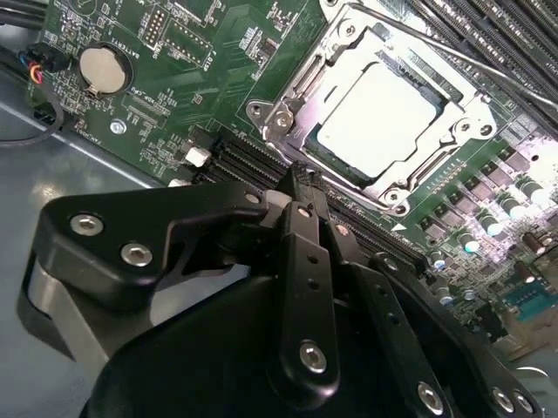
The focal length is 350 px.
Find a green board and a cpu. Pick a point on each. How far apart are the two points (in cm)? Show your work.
Green board: at (217, 62), depth ≈ 15.3 cm
Cpu: at (376, 117), depth ≈ 15.5 cm
Offset in the image plane ≈ 7.5 cm
Depth offset = 15.5 - 15.3 = 0.2 cm
Distance = sqrt(offset in the image plane^2 + depth offset^2) = sqrt(7.5^2 + 0.2^2) = 7.5 cm
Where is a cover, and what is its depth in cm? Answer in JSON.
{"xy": [448, 114], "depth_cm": 15.3}
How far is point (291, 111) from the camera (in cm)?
15.7
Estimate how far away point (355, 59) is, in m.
0.143
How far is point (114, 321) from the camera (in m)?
0.066
